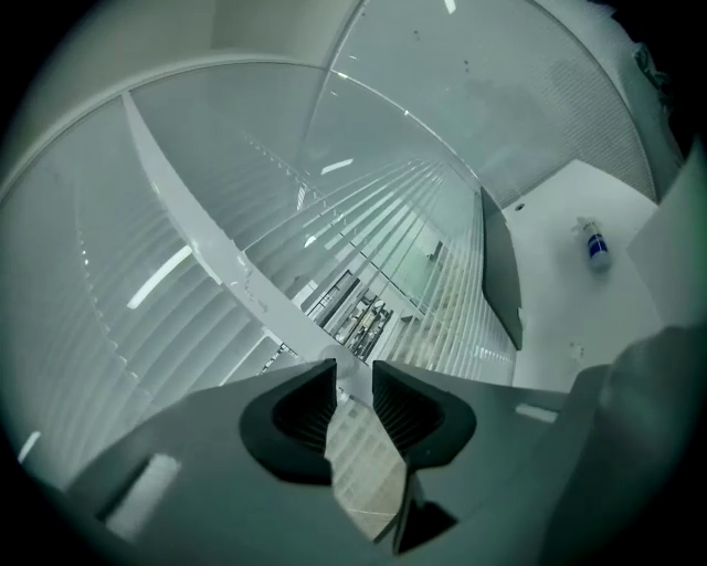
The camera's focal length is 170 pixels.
**Camera-wise, pixel [398, 379] or pixel [312, 182], which is closer?**
Pixel [398, 379]

**Going by depth from the camera, is pixel [322, 133] the nearer one relative to pixel [438, 137]? True or false?**
True

**how far away is pixel [263, 226] from the camera in this shot**
7.9 inches

**How far from the camera would you say pixel [473, 321] is?**
11.7 inches

**Need depth of pixel [475, 346] from the camera.**
10.8 inches

